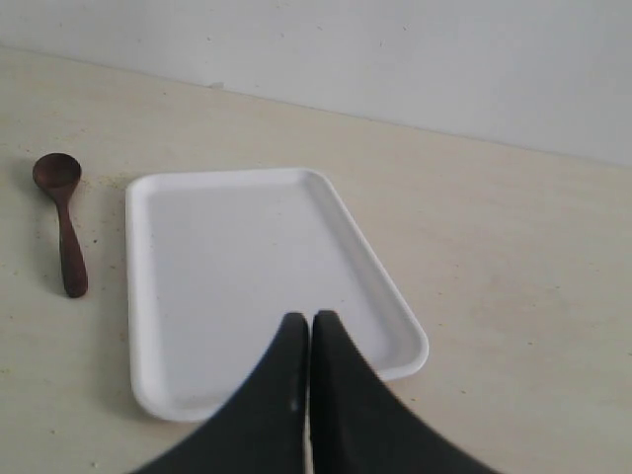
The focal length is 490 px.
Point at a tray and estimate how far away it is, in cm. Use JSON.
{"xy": [233, 249], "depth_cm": 41.4}
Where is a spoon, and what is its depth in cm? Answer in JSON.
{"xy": [55, 170], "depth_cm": 45.0}
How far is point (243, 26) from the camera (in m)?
0.627
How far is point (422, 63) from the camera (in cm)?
61.8
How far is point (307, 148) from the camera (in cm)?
57.9
